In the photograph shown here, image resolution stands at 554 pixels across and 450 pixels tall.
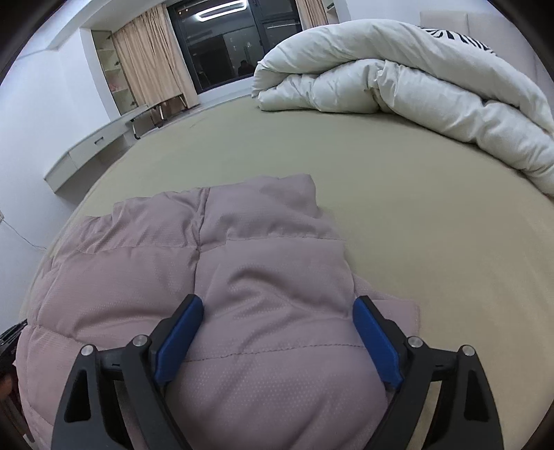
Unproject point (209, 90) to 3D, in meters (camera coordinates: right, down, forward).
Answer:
(-0.904, -1.945, 2.143)

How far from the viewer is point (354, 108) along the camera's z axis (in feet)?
1.37

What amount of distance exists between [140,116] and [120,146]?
0.45m

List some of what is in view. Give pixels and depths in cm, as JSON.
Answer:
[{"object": "bed", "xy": [432, 215], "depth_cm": 18.6}, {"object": "rolled white duvet", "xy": [398, 80], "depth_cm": 28.9}]

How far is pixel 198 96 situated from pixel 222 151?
2.55 metres

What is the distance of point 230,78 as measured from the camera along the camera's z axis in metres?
2.12

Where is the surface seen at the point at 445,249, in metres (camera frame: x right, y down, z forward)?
(0.156, 0.008, 0.154)

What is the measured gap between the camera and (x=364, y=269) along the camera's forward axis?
0.16m

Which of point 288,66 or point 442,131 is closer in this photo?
point 442,131

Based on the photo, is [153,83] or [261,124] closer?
[261,124]

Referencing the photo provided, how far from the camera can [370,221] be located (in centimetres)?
19.8

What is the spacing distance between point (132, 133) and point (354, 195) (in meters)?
2.41

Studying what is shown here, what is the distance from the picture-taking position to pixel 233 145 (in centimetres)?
42.7

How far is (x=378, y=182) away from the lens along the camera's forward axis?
0.24 metres

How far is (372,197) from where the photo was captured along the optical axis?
221 millimetres

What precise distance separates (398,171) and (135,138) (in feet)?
7.95

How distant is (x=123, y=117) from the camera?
148.0 cm

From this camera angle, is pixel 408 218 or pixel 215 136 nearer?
pixel 408 218
